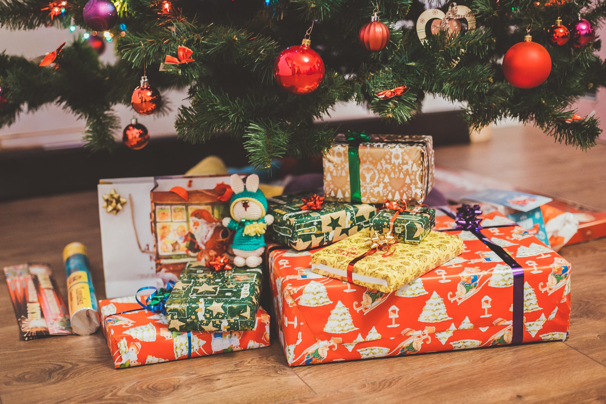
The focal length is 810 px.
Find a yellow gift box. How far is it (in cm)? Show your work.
Position in the image: (384, 260)
Endpoints: (311, 266), (462, 252)
Span in the image = sqrt((462 - 311)^2 + (266 - 252)^2) = 152 px
True span: about 20.3 cm
Depth = focal length * true span / span in the image = 810 * 20.3 / 152 = 108.2 cm
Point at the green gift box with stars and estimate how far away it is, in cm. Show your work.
Position in the image: (314, 221)
Endpoints: (273, 221), (374, 214)
Span in the image = sqrt((374 - 273)^2 + (221 - 214)^2) = 101 px
True span: about 14.9 cm
Depth = focal length * true span / span in the image = 810 * 14.9 / 101 = 119.5 cm
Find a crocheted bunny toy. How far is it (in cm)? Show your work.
Position in the image: (247, 220)
Endpoints: (247, 177), (250, 266)
Span in the image = sqrt((250 - 247)^2 + (266 - 177)^2) = 89 px
True span: about 13.1 cm
Depth = focal length * true span / span in the image = 810 * 13.1 / 89 = 119.2 cm
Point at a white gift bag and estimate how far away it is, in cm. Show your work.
Position in the image: (137, 230)
Endpoints: (106, 296), (162, 176)
Span in the image = sqrt((162 - 106)^2 + (296 - 176)^2) = 132 px
True span: about 20.9 cm
Depth = focal length * true span / span in the image = 810 * 20.9 / 132 = 128.2 cm
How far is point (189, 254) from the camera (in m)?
1.272
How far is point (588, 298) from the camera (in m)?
1.210
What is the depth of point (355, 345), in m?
1.095
